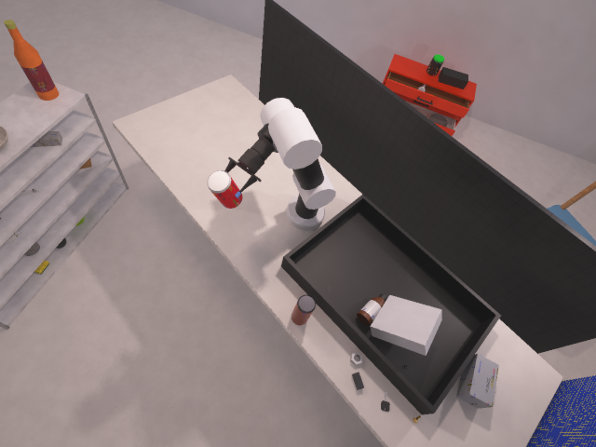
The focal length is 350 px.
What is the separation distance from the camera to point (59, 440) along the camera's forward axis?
139.3 centimetres

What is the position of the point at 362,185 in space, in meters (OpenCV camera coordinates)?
(0.308, -0.180, 1.646)

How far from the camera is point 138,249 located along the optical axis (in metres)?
1.86

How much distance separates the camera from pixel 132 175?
209.6 cm

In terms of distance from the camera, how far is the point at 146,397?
1515 millimetres

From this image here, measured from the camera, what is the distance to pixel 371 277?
3.883ft

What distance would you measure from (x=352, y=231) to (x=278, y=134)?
540 mm

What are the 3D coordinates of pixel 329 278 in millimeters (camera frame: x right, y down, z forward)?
(105, 186, 1158)

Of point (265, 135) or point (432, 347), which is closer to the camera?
point (265, 135)

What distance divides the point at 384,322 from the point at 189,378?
101.9 cm

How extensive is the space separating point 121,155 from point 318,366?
1.84 m

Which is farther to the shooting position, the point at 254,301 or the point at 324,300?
the point at 254,301

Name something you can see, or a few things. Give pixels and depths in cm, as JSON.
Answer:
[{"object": "can", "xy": [223, 189], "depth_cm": 90.3}, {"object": "bottle", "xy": [372, 309], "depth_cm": 107.2}, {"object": "box", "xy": [407, 324], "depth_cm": 100.1}]

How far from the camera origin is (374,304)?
3.555 ft

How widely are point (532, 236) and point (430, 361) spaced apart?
0.54 meters

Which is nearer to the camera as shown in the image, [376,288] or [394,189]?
[376,288]

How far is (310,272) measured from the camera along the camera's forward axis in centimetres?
116.0

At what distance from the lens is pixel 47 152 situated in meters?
1.45
